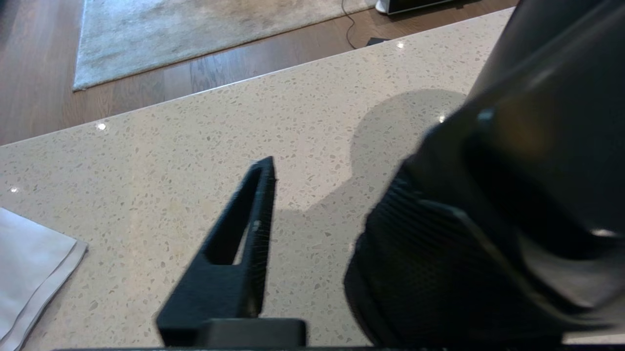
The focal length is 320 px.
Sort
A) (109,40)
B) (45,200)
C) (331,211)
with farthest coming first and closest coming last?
(109,40)
(45,200)
(331,211)

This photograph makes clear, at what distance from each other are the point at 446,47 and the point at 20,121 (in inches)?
74.15

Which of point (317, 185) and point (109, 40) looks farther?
point (109, 40)

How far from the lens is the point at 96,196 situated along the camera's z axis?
0.265m

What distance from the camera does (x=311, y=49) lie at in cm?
152.4

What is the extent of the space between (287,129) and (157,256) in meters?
0.145

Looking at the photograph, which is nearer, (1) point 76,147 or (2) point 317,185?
(2) point 317,185

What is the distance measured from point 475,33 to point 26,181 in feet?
1.405

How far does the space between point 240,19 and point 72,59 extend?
88.0 centimetres

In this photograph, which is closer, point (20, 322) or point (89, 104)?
point (20, 322)

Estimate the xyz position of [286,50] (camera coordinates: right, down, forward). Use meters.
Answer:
(-0.133, -0.608, 1.531)

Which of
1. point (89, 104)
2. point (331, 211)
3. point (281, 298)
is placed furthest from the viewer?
point (89, 104)

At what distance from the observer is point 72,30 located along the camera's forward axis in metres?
1.722

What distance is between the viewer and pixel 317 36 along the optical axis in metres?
1.561

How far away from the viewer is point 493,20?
0.307 m

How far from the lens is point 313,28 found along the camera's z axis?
5.208 ft

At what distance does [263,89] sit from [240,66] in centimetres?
131.4

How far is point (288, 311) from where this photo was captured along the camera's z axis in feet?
0.692

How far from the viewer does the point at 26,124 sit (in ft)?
4.745

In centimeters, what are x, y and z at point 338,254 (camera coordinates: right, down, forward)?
(1.7, 5.5, 22.6)

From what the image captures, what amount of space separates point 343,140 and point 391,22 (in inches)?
60.55

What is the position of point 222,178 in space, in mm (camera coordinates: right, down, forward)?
(-76, 1, 263)

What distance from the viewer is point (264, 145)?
0.898 ft
